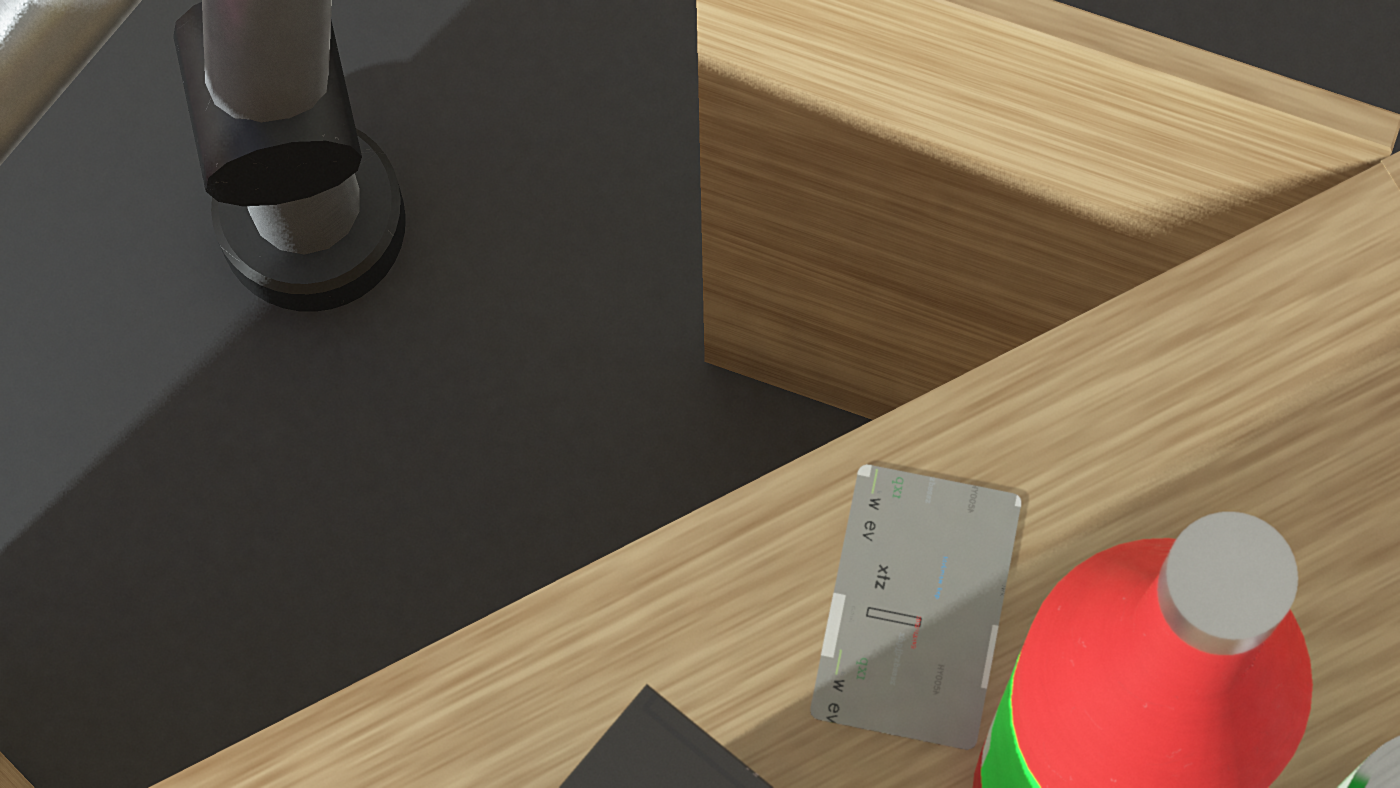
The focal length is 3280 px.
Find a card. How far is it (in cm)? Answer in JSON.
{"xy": [916, 607], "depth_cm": 105.6}
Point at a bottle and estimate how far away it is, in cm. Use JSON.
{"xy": [1160, 668], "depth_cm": 79.4}
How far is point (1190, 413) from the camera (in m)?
1.075
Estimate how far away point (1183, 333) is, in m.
1.083
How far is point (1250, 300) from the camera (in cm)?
108.6
